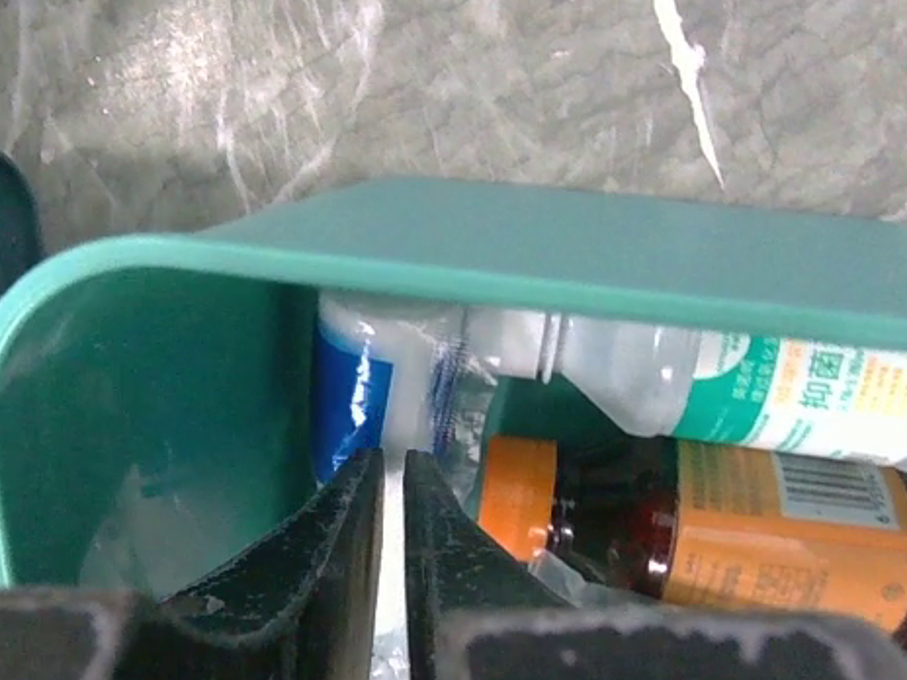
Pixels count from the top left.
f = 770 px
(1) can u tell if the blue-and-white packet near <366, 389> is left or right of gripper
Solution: Hmm, left.
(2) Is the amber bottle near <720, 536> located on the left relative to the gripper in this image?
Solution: No
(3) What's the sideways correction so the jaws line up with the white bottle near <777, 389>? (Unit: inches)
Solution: My estimate is 2.5 in right.
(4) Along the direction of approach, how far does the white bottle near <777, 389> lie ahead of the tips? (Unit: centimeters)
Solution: It's 0.8 cm.
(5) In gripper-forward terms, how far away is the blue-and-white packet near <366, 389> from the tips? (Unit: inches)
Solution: I'd say 0.2 in.
